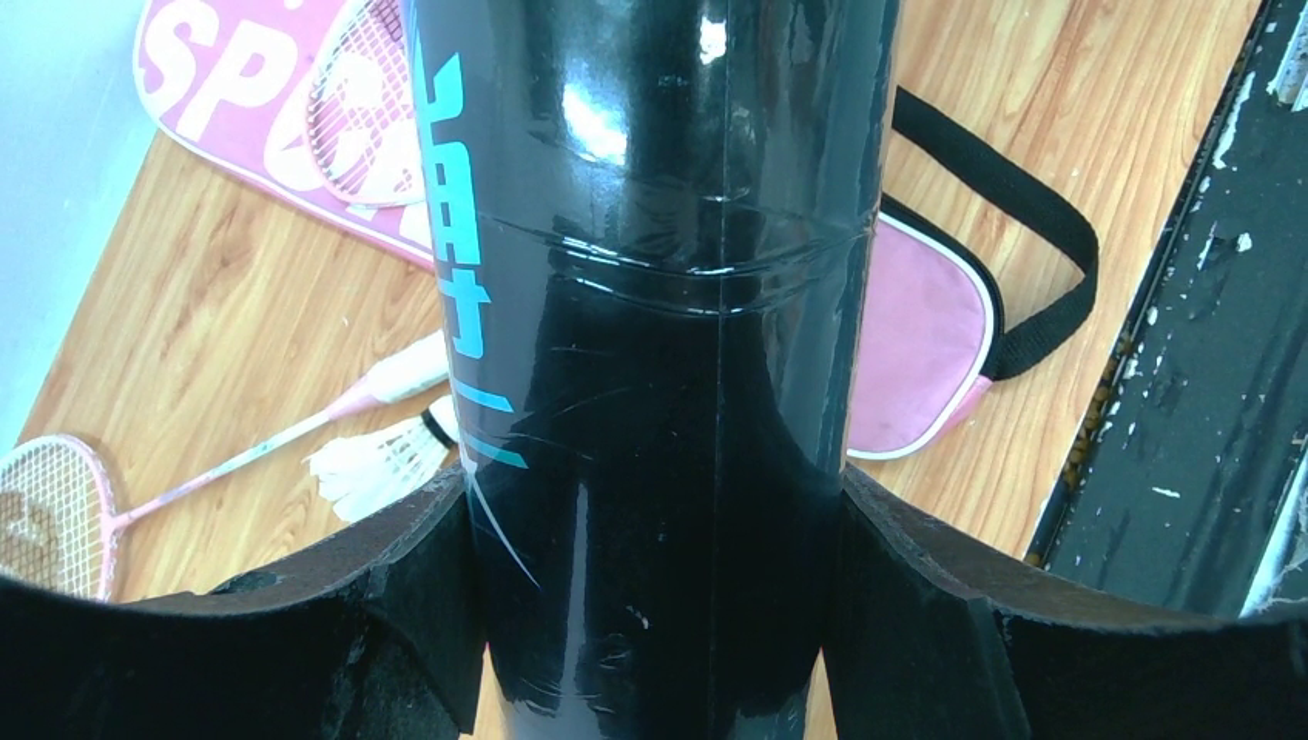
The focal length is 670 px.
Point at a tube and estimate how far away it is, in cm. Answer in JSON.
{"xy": [651, 131], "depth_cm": 7.6}
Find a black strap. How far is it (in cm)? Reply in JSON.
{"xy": [964, 154], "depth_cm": 30.4}
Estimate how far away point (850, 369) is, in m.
0.101
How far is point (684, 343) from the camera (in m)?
0.084
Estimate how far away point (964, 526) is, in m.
0.282
